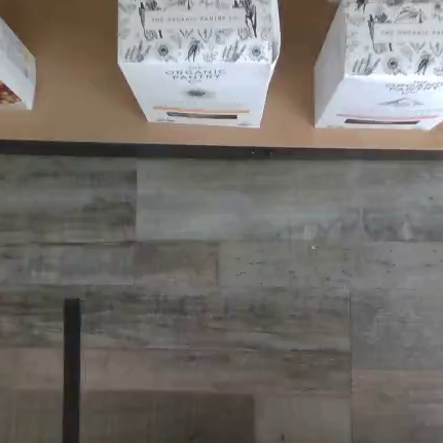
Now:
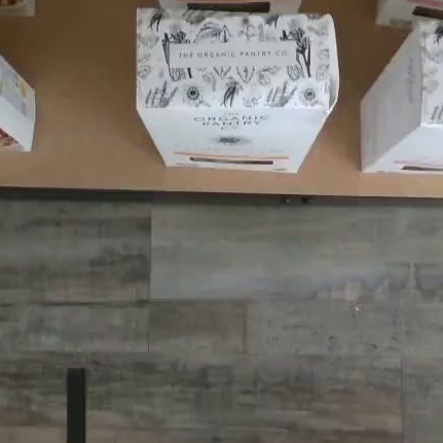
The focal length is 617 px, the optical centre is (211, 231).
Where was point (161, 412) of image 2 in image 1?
[145, 336]
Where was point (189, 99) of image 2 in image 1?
[160, 55]
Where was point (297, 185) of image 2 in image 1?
[260, 139]
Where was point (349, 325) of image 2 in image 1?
[307, 261]
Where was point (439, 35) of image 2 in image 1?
[359, 4]
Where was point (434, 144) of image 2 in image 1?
[361, 95]
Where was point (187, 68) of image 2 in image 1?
[158, 30]
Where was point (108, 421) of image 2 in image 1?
[99, 343]
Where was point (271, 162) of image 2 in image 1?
[236, 117]
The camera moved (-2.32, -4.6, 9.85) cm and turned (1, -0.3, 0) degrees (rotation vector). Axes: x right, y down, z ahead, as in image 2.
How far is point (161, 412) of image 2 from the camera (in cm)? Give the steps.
In image 1: (145, 336)
Lens distortion: small
With the camera's turn undone = (145, 336) rotated by (-1, 0.3, 0) degrees = (148, 347)
Parallax in y = 347 − 412 = -65 px
Pixels from centre = 347 − 231 = 116 px
Depth = (focal length × move down − pixels from centre × move ahead) ÷ parallax = (617 × (-4.6) − 116 × 9.85) ÷ (-65) = (-2838.2 − 1142.6) ÷ (-65) = -3980.8 ÷ (-65) = 61.2 cm
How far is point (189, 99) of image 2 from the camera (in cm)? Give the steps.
In image 1: (160, 55)
Lens distortion: small
With the camera's turn undone = (160, 55) rotated by (-1, 0.3, 0) degrees = (163, 67)
Parallax in y = 67 − 99 = -32 px
Pixels from centre = 67 − 231 = -164 px
Depth = (focal length × move down − pixels from centre × move ahead) ÷ parallax = (617 × (-4.6) − (-164) × 9.85) ÷ (-32) = (-2838.2 − (-1615.4)) ÷ (-32) = -1222.8 ÷ (-32) = 38.2 cm
